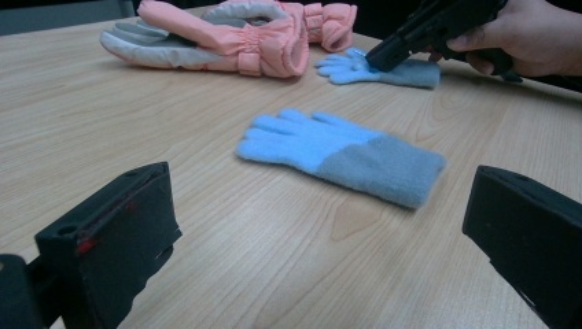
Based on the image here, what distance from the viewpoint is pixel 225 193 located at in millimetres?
179

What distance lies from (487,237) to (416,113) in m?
0.21

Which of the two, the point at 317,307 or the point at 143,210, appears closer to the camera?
the point at 143,210

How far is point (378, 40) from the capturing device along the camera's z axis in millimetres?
458

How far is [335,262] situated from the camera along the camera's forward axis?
147 mm

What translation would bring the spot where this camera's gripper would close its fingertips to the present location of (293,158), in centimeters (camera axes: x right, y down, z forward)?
(-0.8, -1.2, 8.3)

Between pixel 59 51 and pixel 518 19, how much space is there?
1.584 feet

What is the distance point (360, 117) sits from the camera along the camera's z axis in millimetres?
263

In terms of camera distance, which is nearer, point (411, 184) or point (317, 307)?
point (317, 307)

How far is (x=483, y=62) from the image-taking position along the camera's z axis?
1.057 ft

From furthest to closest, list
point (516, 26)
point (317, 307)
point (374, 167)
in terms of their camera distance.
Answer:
1. point (516, 26)
2. point (374, 167)
3. point (317, 307)

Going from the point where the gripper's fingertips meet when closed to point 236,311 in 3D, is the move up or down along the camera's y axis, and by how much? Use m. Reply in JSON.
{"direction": "down", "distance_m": 0.054}

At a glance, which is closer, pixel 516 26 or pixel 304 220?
pixel 304 220

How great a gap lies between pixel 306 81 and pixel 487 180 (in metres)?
0.25

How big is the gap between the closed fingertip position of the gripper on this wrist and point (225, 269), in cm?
6.4

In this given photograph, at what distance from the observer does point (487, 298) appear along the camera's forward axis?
0.14 meters

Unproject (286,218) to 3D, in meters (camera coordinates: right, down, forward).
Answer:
(-0.003, 0.030, 0.167)

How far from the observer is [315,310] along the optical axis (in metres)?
0.13

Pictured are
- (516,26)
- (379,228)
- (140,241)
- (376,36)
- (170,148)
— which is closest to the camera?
(140,241)

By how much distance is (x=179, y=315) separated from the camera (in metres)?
0.12

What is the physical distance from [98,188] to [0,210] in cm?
4.5

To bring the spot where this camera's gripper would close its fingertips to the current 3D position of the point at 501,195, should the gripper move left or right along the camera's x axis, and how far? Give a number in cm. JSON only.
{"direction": "right", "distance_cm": 4.6}

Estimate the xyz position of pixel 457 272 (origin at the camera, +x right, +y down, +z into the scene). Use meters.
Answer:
(0.083, 0.053, 0.147)

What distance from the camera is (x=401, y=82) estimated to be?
32.1cm

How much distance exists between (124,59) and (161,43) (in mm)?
42

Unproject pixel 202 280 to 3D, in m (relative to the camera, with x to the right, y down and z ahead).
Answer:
(-0.040, 0.052, 0.134)

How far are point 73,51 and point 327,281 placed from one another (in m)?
0.38
